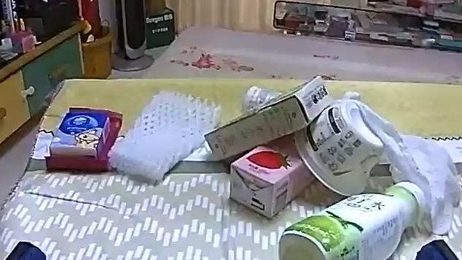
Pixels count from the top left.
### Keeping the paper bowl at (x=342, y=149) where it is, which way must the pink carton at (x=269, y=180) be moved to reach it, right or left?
right

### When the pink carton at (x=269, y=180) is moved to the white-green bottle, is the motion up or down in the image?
down

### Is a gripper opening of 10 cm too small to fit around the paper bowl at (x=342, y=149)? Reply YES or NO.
NO

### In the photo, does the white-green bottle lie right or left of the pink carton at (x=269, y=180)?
right

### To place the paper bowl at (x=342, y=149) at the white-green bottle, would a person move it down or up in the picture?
down

